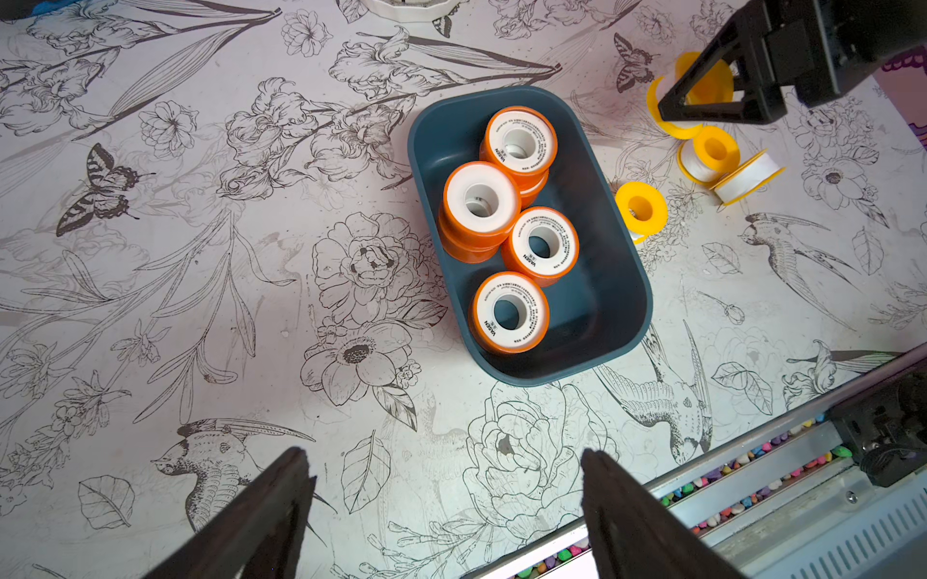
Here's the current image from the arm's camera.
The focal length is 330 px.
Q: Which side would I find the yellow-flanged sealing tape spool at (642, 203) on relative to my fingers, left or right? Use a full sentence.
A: Aligning the TCP with the yellow-flanged sealing tape spool at (642, 203) requires a shift to the right.
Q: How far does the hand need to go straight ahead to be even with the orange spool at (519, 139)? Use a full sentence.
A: Along the gripper's pointing direction, the orange spool at (519, 139) lies ahead of the fingertips by 11.3 inches.
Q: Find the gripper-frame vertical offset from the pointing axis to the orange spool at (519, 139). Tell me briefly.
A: Move 2.4 inches up.
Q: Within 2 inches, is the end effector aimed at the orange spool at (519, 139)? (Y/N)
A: N
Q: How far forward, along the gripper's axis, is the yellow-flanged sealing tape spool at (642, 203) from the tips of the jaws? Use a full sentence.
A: Looking down the gripper's axis, the fingertips are behind the yellow-flanged sealing tape spool at (642, 203) by 11.1 inches.
